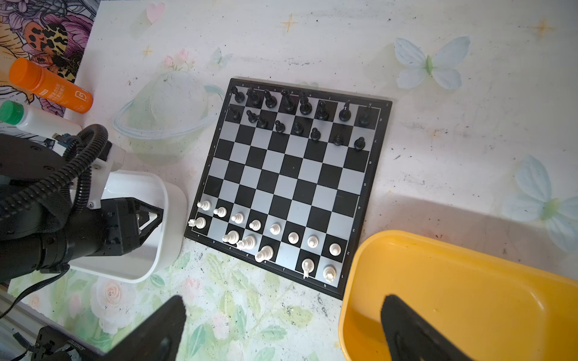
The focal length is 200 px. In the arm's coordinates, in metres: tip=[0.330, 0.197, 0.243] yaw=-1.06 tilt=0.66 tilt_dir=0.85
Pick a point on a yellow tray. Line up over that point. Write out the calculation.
Yellow tray: pixel (502, 307)
Where the gripper would land: (317, 247)
Gap right in the picture ~ 0.228 m
Gap up in the picture ~ -0.065 m
Picture right, in the arm's axes = (cos(yaw), sin(yaw)) = (cos(-1.06), sin(-1.06)) = (0.489, -0.872)
Picture up, in the arm's axes = (-sin(yaw), cos(yaw)) = (0.872, 0.489)
Move = gap right * picture right + gap up * picture up = 0.228 * (0.489, -0.872) + (-0.065) * (0.872, 0.489) = (0.055, -0.231) m
Goal = tip + move = (0.330, 0.197) + (0.055, -0.231) = (0.385, -0.034) m
Distance to move = sqrt(0.055**2 + (-0.231)**2) = 0.237 m
Lined up to begin with (within 0.02 m)? 0.237 >= 0.02, so no
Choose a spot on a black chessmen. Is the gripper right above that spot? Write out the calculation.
Black chessmen: pixel (269, 99)
Where the gripper would land: (317, 247)
Gap right in the picture ~ -0.072 m
Gap up in the picture ~ 0.229 m
Picture right, in the arm's axes = (cos(yaw), sin(yaw)) = (cos(-1.06), sin(-1.06)) = (0.489, -0.872)
Picture up, in the arm's axes = (-sin(yaw), cos(yaw)) = (0.872, 0.489)
Move = gap right * picture right + gap up * picture up = -0.072 * (0.489, -0.872) + 0.229 * (0.872, 0.489) = (0.164, 0.175) m
Goal = tip + move = (0.330, 0.197) + (0.164, 0.175) = (0.494, 0.372) m
Distance to move = sqrt(0.164**2 + 0.175**2) = 0.240 m
Lined up (within 0.02 m)? 0.240 >= 0.02, so no
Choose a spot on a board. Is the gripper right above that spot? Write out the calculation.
Board: pixel (287, 179)
Where the gripper would land: (317, 247)
Gap right in the picture ~ -0.045 m
Gap up in the picture ~ 0.100 m
Picture right, in the arm's axes = (cos(yaw), sin(yaw)) = (cos(-1.06), sin(-1.06)) = (0.489, -0.872)
Picture up, in the arm's axes = (-sin(yaw), cos(yaw)) = (0.872, 0.489)
Move = gap right * picture right + gap up * picture up = -0.045 * (0.489, -0.872) + 0.100 * (0.872, 0.489) = (0.065, 0.088) m
Goal = tip + move = (0.330, 0.197) + (0.065, 0.088) = (0.395, 0.285) m
Distance to move = sqrt(0.065**2 + 0.088**2) = 0.109 m
Lined up (within 0.02 m)? 0.109 >= 0.02, so no
